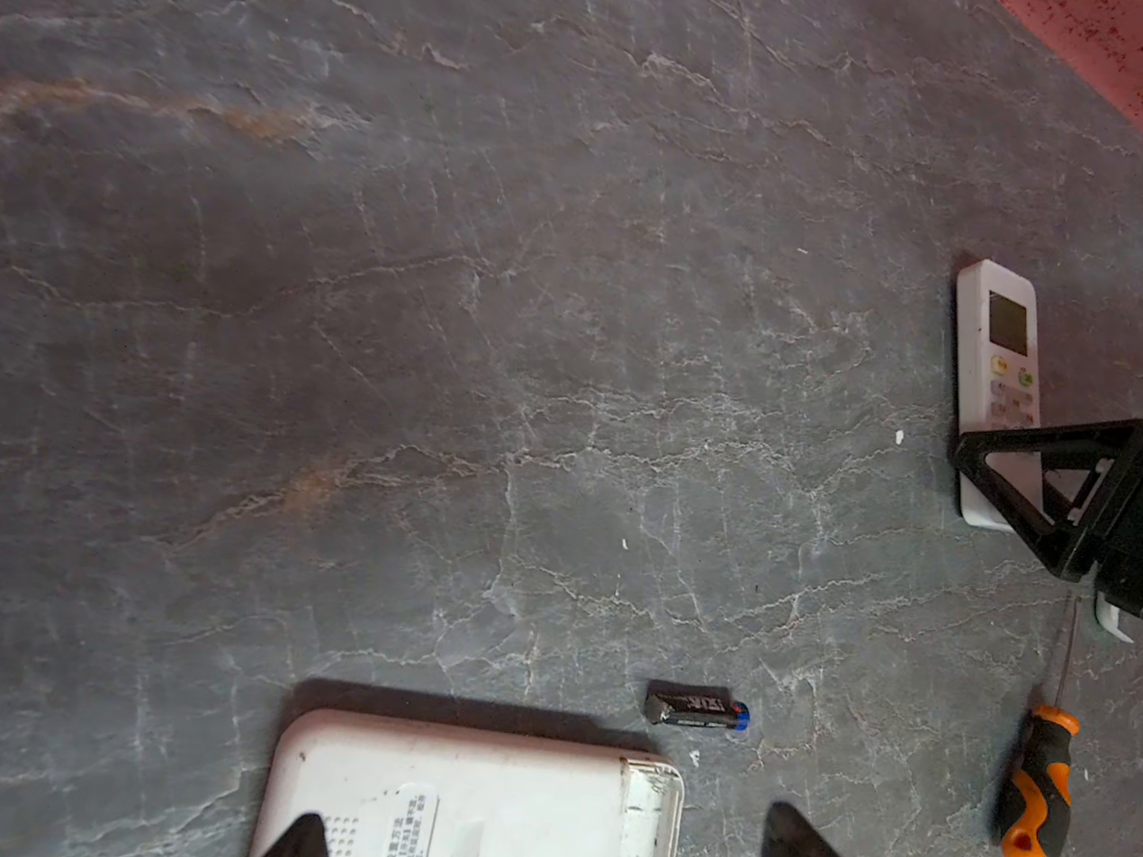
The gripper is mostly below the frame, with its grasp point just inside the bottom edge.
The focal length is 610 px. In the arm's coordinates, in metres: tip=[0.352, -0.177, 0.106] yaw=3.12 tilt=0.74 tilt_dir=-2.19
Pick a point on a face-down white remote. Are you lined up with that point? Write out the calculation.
Face-down white remote: pixel (465, 828)
Going straight down, the gripper lands at: (404, 730)
Gap right in the image ≈ 0.018 m
Gap up in the image ≈ -0.027 m
Image right, in the arm's axes = (cos(yaw), sin(yaw)) = (cos(3.12), sin(3.12)) = (-1.000, 0.022)
Image up, in the arm's axes = (-sin(yaw), cos(yaw)) = (-0.022, -1.000)
Move = gap right × image right + gap up × image up = 0.018 × (-1.000, 0.022) + (-0.027) × (-0.022, -1.000) = (-0.017, 0.027) m
Target = tip + move = (0.352, -0.177) + (-0.017, 0.027) = (0.335, -0.150) m
Distance to move = √((-0.017)² + 0.027²) = 0.032 m
Lined up (within 0.02 m)? 0.032 ≥ 0.02, so no
